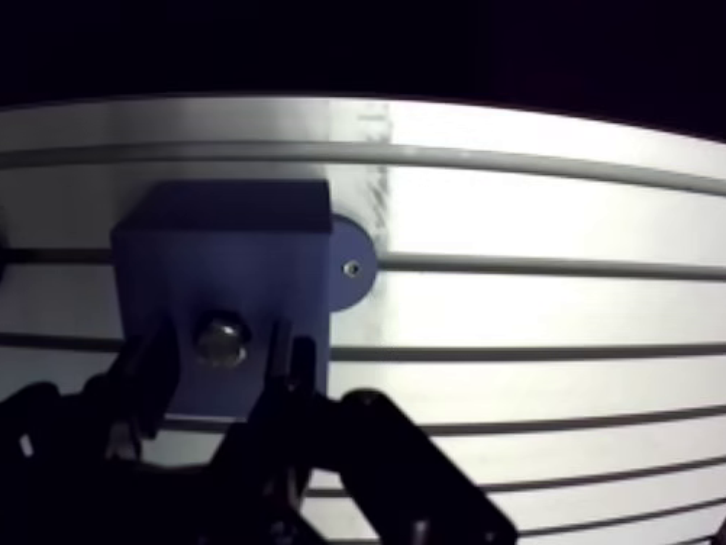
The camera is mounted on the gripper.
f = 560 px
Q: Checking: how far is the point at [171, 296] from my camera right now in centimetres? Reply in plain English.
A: Looks like 17.6 cm.
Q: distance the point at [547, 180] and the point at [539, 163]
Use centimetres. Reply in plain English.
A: Roughly 0.9 cm in a straight line.
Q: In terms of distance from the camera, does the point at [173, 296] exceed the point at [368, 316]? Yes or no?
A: no
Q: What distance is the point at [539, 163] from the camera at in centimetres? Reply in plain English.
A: Looks like 24.8 cm.
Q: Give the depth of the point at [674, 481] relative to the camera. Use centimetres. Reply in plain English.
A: Close to 34.2 cm.
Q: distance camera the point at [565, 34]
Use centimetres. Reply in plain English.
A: Looks like 83.8 cm.
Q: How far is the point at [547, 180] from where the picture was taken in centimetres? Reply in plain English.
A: 24.6 cm or so.
